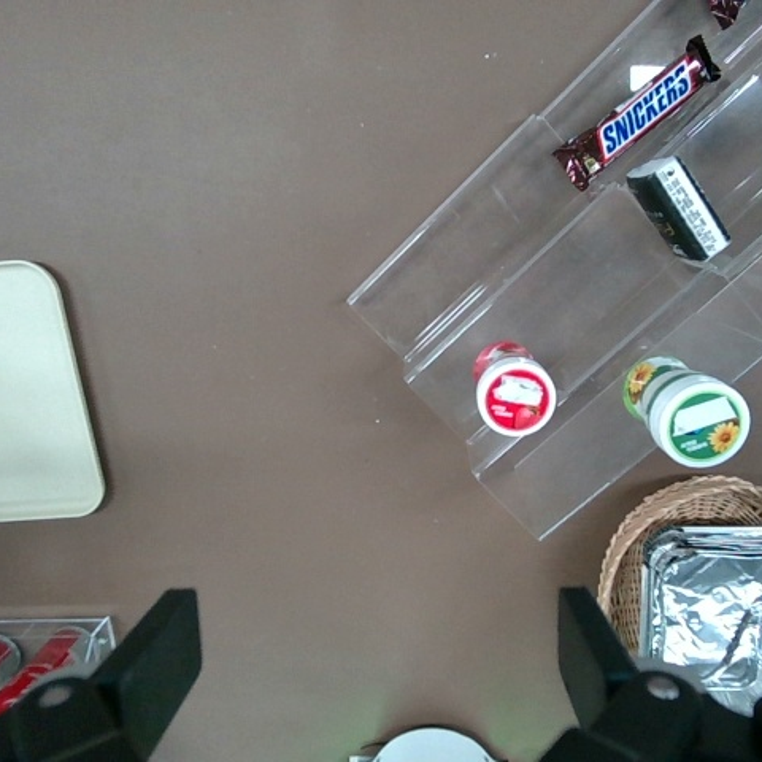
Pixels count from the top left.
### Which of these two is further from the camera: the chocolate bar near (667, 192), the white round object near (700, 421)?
Looks like the chocolate bar.

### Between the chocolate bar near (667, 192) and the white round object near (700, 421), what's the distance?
Approximately 6.2 in.

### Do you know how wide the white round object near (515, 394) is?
Approximately 1.9 in.

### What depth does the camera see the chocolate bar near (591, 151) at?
That's 18.9 in.

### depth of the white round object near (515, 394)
It's about 15.3 in away.

